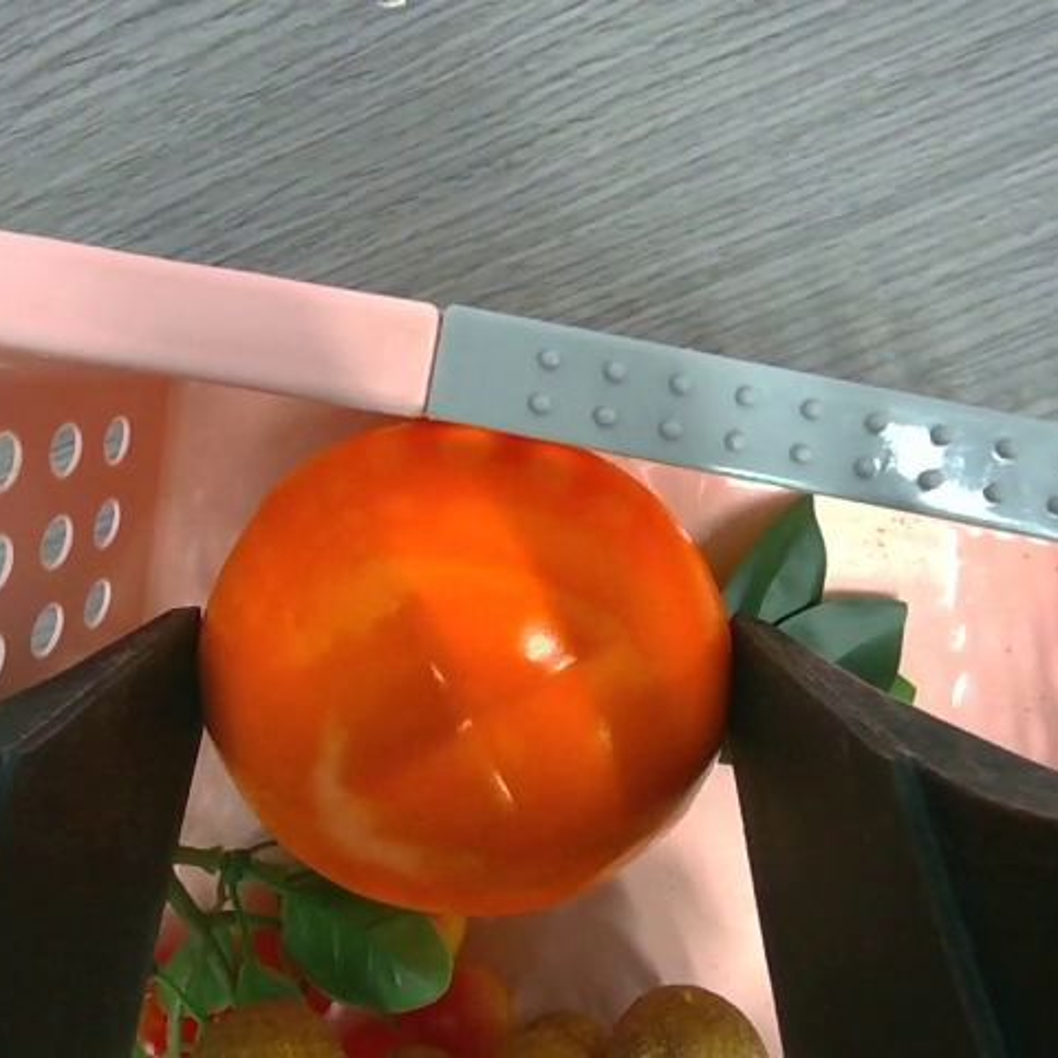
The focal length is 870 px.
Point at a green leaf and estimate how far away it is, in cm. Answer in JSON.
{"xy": [776, 583], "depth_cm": 16.0}
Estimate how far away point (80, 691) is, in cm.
10.4
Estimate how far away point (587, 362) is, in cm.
8.1
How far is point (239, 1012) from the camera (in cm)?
13.4
